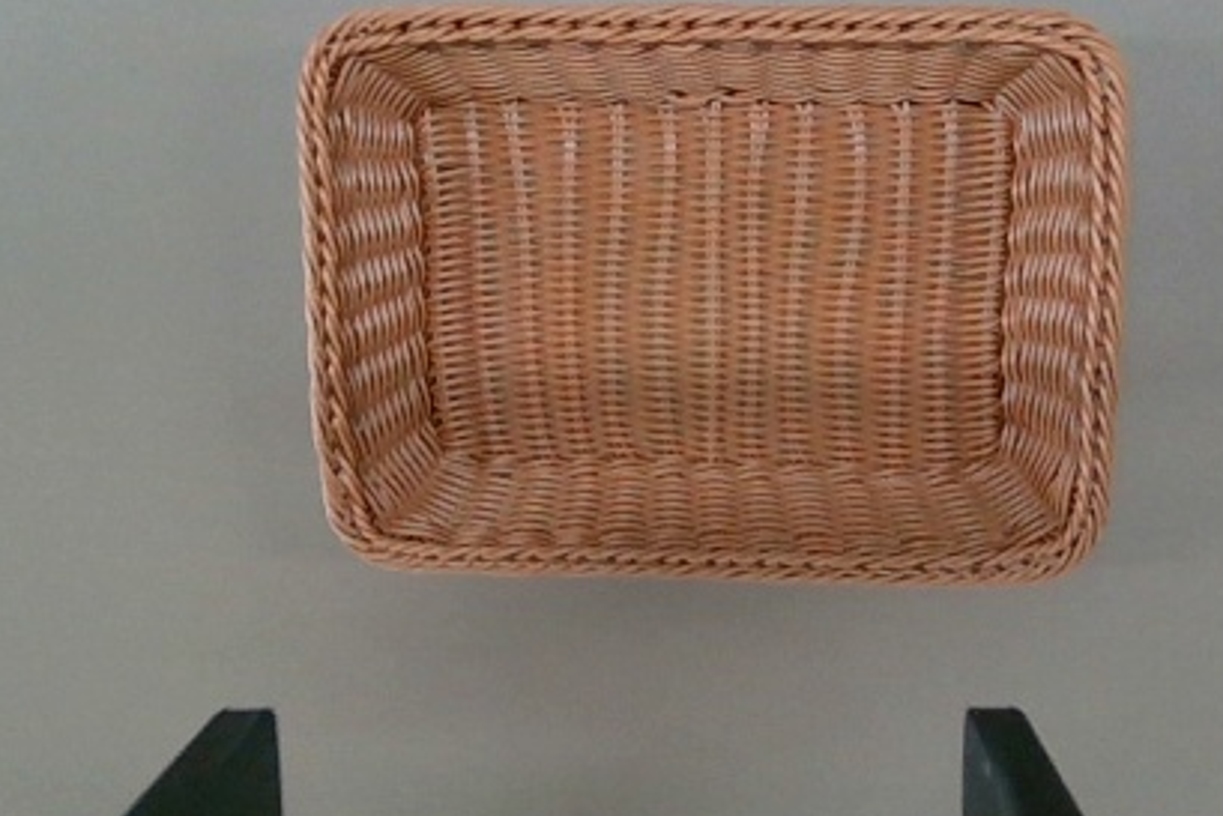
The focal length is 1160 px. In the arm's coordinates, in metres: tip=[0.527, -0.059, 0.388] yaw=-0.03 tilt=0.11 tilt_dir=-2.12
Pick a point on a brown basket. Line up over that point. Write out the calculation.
Brown basket: at (731, 291)
Where the gripper would land: (721, 275)
Offset right in the image ≈ 0.004 m
Offset up in the image ≈ -0.008 m
Image right, in the arm's axes = (cos(yaw), sin(yaw)) = (cos(-0.03), sin(-0.03)) = (1.000, -0.030)
Image up, in the arm's axes = (-sin(yaw), cos(yaw)) = (0.030, 1.000)
Move = offset right · image right + offset up · image up = 0.004 · (1.000, -0.030) + (-0.008) · (0.030, 1.000) = (0.004, -0.008) m
Goal = tip + move = (0.527, -0.059) + (0.004, -0.008) = (0.531, -0.067) m
Distance to move = √(0.004² + (-0.008)²) = 0.009 m
Lined up before the move (within 0.02 m)? 0.009 < 0.02, so yes
